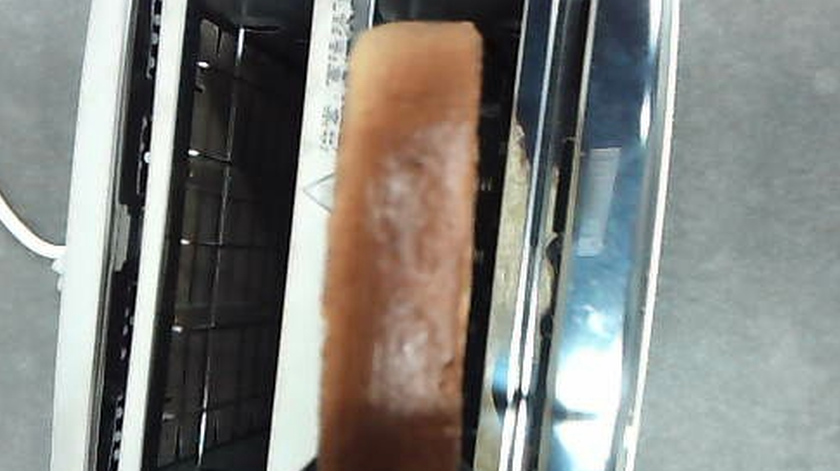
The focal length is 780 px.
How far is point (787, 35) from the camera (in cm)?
32.8
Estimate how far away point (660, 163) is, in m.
0.174
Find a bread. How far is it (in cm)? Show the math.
Pixel: (399, 290)
Edges: (322, 353), (462, 362)
Size in pixels = √((462 − 322)² + (362 − 353)²) = 140 px
Real size ≈ 1.6 cm
Distance = focal length × real size / size in pixels = 780 × 1.6 / 140 = 8.9 cm
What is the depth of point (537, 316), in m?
0.180
